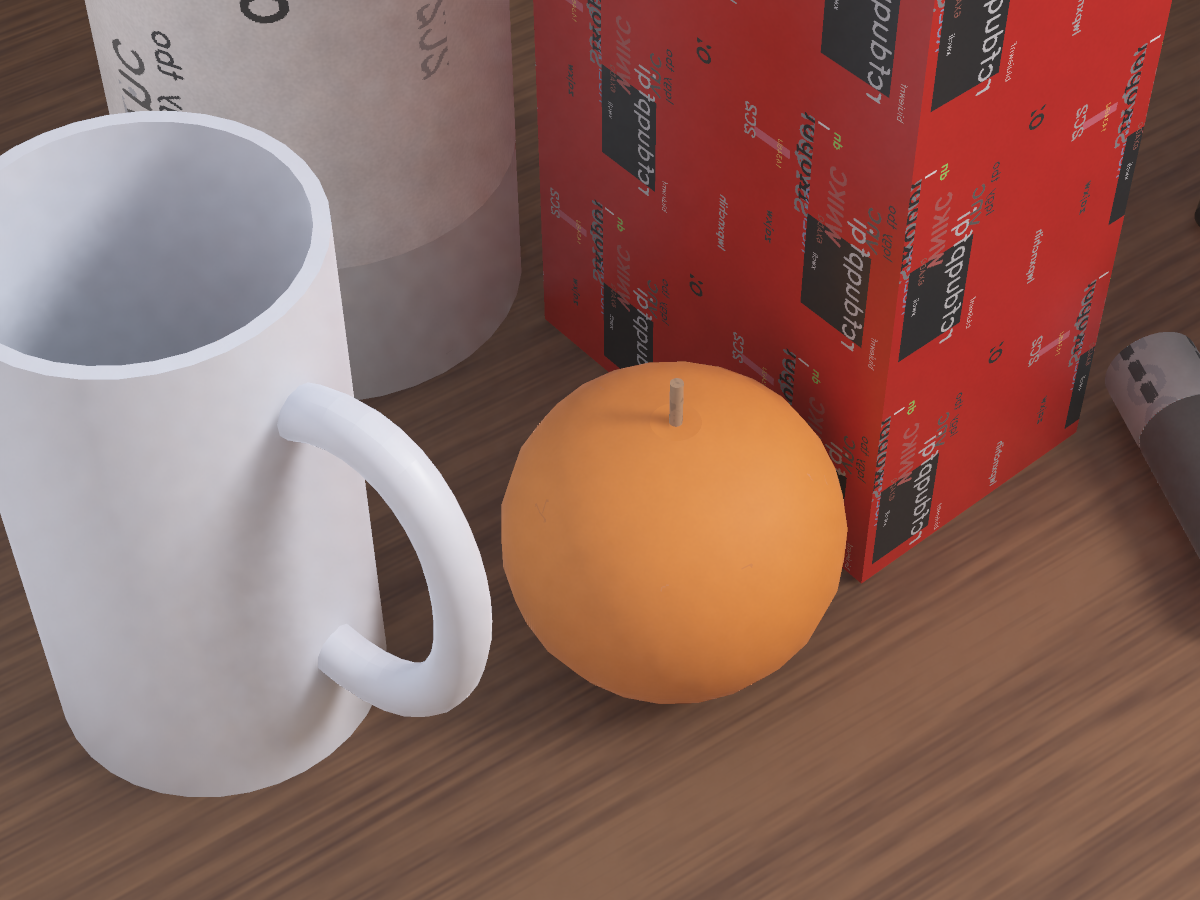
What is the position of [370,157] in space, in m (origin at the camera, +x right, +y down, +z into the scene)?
(-0.046, -0.059, 0.443)

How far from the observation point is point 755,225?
0.418m

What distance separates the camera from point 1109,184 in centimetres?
42.3

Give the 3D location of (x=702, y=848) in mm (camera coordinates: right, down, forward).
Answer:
(19, 75, 411)

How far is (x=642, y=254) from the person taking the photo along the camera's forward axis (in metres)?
0.458

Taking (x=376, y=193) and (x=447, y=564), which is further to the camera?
(x=376, y=193)

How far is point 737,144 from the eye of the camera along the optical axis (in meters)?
0.410

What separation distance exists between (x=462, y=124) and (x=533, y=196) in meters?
0.085

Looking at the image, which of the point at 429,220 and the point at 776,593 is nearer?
the point at 776,593

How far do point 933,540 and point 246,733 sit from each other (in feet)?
0.494

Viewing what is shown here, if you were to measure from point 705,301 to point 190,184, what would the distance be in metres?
0.112

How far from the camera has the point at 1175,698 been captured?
43.4 centimetres

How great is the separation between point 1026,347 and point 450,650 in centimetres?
14.2

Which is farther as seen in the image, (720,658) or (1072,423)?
(1072,423)

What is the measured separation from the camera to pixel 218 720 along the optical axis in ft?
1.320

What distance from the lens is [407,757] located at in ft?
1.397

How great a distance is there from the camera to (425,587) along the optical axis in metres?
0.455

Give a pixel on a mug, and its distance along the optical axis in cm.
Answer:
[206, 460], 35.4 cm
